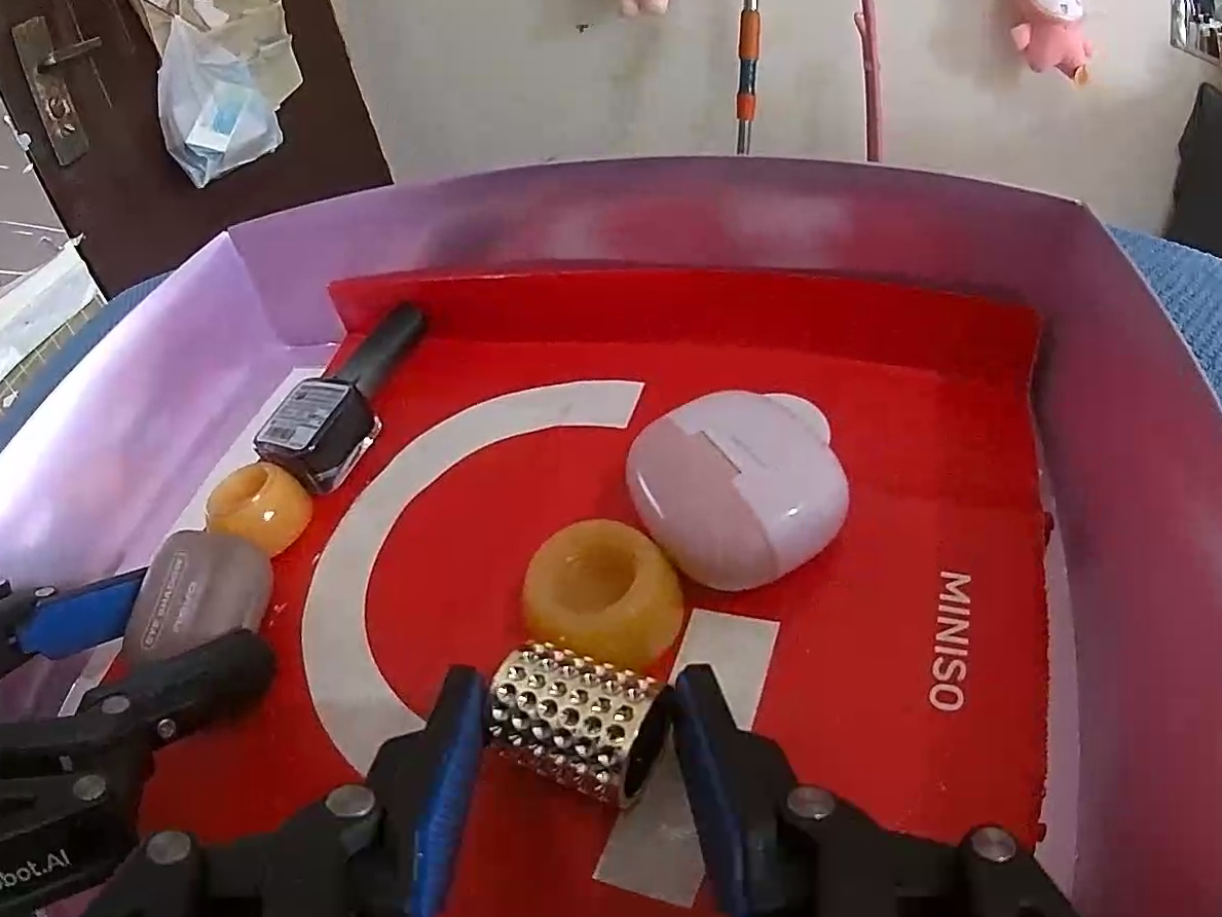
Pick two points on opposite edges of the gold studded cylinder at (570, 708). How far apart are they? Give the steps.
True span ≈ 2.4 cm
Edges: (548, 776), (588, 656)
Apparent span = √((588 − 548)² + (776 − 656)²) = 126 px
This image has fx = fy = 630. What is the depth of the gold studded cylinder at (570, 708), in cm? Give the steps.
Depth = focal length × true span / apparent span = 630 × 2.4 / 126 = 12.0 cm
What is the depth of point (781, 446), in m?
0.137
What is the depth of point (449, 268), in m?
0.206
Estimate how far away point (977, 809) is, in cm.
9.7
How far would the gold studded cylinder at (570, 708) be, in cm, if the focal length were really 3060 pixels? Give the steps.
Depth = focal length × true span / apparent span = 3060 × 2.4 / 126 = 58.3 cm
